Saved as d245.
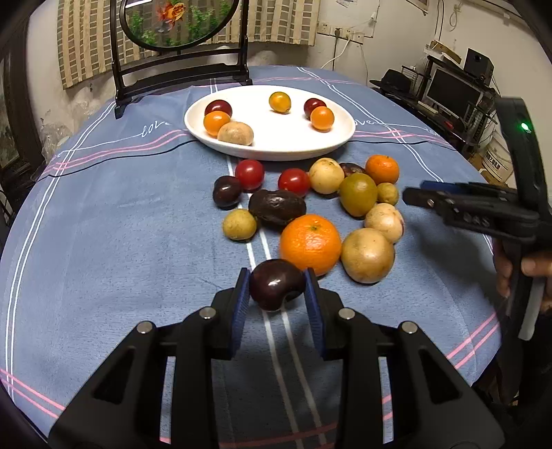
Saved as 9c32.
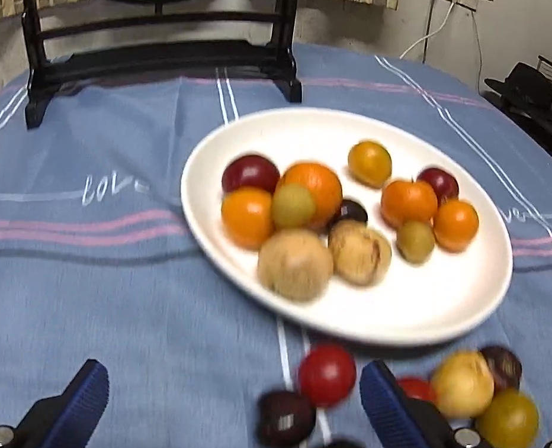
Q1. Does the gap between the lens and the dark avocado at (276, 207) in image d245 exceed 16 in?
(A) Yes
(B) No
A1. (B)

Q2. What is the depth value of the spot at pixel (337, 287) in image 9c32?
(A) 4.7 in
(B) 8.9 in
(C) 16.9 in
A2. (B)

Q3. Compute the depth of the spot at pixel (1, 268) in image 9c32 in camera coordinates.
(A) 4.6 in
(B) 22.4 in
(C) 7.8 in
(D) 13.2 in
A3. (C)

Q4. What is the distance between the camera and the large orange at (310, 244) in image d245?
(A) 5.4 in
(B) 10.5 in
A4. (A)

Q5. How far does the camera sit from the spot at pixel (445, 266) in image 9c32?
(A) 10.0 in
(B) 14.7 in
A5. (A)

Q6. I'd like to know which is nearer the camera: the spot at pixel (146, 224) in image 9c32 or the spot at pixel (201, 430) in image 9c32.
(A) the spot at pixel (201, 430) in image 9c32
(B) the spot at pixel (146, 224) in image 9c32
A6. (A)

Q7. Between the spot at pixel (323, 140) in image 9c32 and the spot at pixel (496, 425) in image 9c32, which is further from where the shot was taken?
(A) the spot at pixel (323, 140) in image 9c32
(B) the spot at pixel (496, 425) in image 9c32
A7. (A)

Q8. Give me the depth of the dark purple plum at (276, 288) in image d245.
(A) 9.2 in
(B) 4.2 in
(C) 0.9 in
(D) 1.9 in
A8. (B)

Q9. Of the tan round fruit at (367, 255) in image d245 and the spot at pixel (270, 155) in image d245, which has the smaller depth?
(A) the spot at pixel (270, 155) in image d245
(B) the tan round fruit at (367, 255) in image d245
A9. (B)

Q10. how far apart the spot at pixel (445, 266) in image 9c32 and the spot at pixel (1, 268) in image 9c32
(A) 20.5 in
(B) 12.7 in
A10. (B)

